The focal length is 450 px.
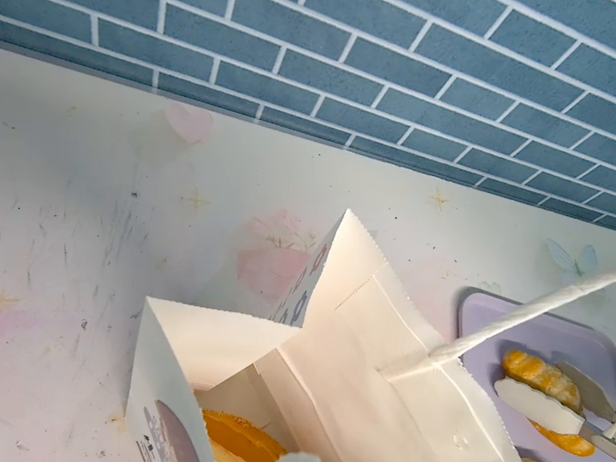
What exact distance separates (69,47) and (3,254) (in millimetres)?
243

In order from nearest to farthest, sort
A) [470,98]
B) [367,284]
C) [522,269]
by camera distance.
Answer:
1. [367,284]
2. [470,98]
3. [522,269]

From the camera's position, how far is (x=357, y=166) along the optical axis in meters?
0.631

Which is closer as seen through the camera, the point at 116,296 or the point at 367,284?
the point at 367,284

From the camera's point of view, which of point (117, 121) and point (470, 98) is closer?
point (117, 121)

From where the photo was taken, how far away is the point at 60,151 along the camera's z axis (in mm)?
468

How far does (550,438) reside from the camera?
0.506 metres

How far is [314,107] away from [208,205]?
0.191m

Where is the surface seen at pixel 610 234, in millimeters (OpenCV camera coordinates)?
(539, 10, 808)

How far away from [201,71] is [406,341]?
452mm

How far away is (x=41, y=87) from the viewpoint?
49.4 cm

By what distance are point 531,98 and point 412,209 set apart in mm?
192

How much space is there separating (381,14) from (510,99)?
0.679 feet

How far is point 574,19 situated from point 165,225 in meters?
0.473

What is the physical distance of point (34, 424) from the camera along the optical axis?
34.8 cm

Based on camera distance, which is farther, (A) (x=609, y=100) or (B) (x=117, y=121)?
(A) (x=609, y=100)

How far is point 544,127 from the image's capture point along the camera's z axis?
0.630 metres

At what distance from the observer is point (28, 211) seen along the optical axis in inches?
16.82

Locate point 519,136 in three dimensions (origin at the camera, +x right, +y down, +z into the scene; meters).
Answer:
(0.290, -0.116, 0.639)

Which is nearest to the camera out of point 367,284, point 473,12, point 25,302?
point 367,284

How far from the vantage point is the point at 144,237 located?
1.502 feet

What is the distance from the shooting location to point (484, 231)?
689mm

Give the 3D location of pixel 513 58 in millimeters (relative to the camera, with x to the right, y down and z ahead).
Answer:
(235, -179, 547)
